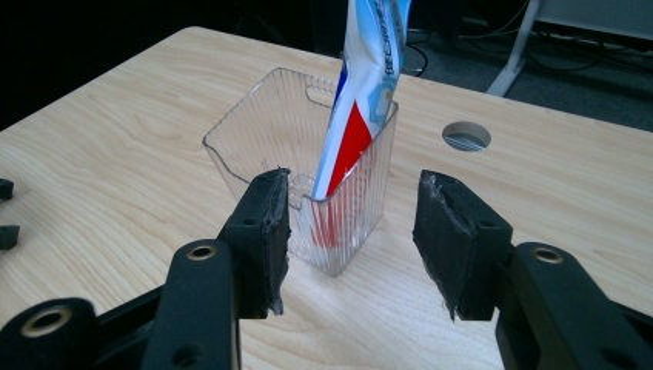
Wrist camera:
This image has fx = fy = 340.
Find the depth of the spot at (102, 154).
About 15.8 inches from the camera.
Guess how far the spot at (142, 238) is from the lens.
12.4 inches.
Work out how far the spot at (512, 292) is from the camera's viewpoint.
It's 2.7 inches away.
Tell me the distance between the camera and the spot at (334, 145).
I'd say 8.6 inches.
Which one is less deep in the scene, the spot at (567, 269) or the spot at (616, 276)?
The spot at (567, 269) is nearer the lens.
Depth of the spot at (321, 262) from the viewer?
Somewhere near 10.2 inches.
